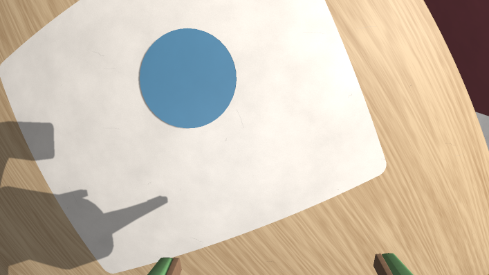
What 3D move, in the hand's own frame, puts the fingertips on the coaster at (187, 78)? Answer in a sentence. You'd move 7.7 cm to the left, 5.7 cm up and 18.1 cm forward.
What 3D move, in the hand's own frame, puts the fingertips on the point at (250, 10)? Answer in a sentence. You'd move 2.0 cm to the left, 11.8 cm up and 18.5 cm forward.
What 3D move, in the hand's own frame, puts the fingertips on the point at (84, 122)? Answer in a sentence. You'd move 19.5 cm to the left, 1.5 cm up and 18.3 cm forward.
